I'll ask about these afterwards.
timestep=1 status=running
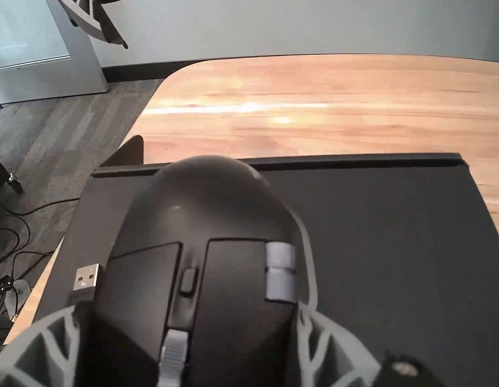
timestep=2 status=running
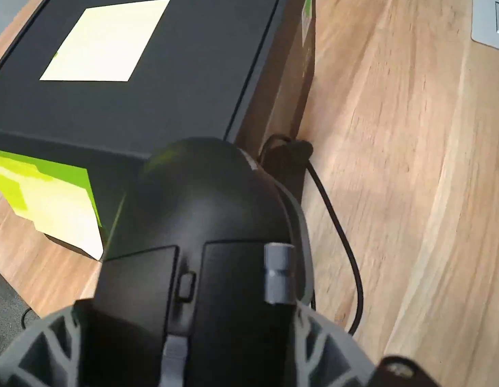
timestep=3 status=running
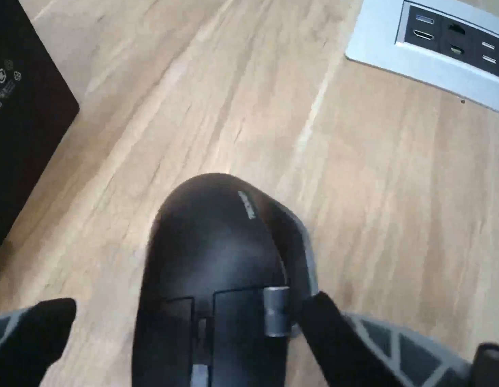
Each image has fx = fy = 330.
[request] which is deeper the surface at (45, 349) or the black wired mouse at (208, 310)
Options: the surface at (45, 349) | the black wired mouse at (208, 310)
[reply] the black wired mouse at (208, 310)
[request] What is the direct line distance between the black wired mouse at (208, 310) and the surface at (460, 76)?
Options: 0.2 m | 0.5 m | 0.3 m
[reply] 0.2 m
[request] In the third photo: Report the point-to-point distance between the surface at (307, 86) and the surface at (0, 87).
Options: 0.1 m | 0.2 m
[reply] 0.2 m
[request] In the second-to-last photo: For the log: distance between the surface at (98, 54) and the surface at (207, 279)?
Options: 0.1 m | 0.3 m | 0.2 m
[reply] 0.2 m
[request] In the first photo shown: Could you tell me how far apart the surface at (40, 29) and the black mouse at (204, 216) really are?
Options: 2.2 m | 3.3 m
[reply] 2.2 m
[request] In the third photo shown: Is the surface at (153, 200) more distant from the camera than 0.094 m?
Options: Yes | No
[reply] Yes
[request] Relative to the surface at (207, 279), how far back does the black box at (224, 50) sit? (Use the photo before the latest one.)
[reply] 0.1 m.
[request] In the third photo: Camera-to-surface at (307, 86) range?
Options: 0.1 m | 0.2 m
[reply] 0.2 m
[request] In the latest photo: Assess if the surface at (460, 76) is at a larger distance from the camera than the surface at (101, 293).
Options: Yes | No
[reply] Yes
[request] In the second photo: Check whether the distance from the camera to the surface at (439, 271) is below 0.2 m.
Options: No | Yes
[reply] No
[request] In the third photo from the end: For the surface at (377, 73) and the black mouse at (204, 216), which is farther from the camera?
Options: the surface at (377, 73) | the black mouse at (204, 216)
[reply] the surface at (377, 73)
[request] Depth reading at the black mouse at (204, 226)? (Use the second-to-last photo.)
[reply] 0.1 m.
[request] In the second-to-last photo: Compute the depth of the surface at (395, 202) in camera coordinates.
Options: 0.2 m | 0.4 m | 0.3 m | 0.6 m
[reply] 0.3 m
